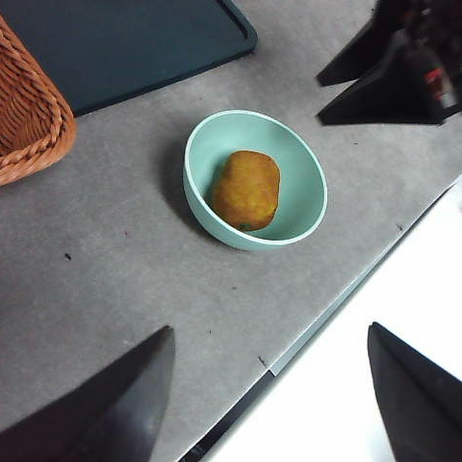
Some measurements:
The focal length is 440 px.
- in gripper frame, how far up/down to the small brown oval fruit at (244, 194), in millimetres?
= 20 down
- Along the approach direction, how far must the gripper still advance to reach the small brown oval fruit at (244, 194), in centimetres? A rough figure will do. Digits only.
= 22
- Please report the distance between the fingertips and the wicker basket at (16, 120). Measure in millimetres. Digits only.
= 264
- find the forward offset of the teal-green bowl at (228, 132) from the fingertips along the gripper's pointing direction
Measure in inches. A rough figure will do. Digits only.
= 11
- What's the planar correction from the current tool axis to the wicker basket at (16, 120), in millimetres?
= 172 to the left, 38 up
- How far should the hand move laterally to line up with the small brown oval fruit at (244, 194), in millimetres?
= 22 to the left
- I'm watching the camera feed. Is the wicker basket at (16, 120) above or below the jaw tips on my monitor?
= above
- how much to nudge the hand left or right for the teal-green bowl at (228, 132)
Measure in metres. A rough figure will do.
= 0.04 to the left
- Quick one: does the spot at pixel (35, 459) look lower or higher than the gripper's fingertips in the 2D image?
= lower
